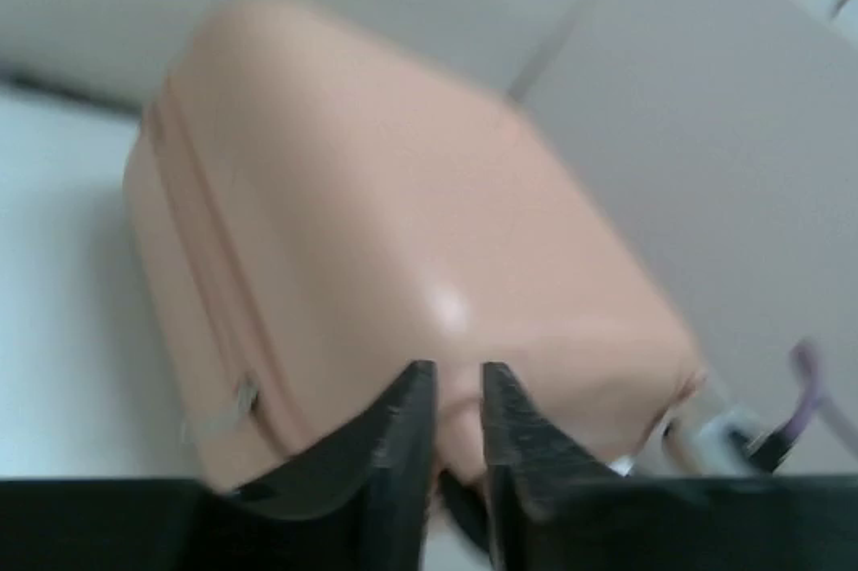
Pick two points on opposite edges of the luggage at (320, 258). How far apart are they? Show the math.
True size ≈ 35.2 cm
Edges: (156, 304), (578, 188)
Apparent size = √((578 - 156)² + (304 - 188)²) = 438 px
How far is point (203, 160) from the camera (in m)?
0.395
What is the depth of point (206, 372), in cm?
38.2
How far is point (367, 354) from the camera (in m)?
0.307
